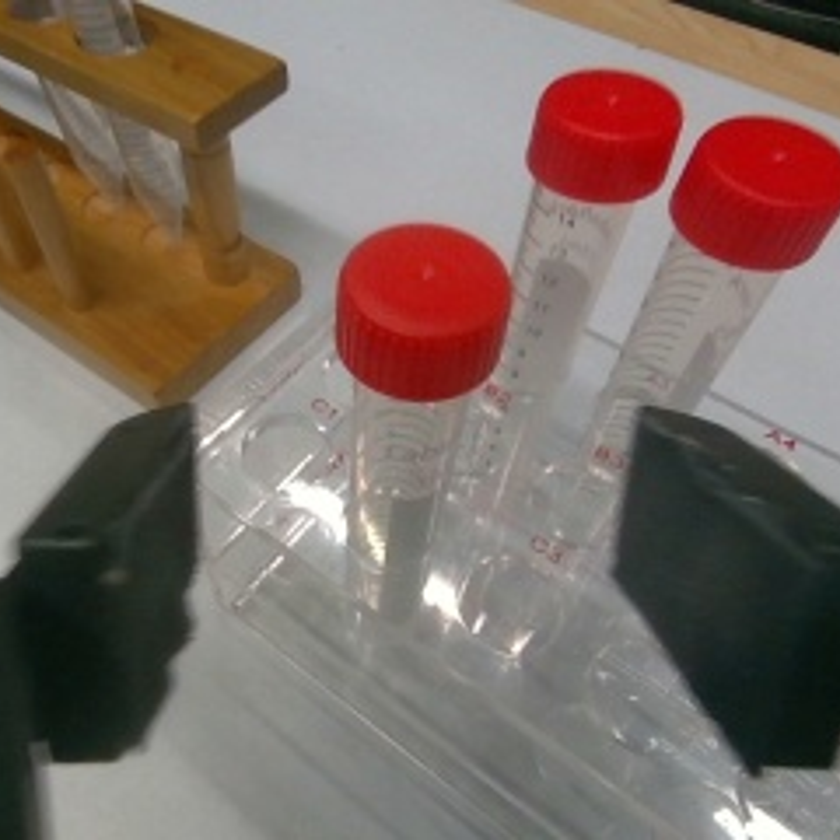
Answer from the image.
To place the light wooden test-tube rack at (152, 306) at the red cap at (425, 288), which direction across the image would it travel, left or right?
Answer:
right
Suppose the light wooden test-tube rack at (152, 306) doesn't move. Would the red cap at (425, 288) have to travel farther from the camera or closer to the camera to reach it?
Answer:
farther
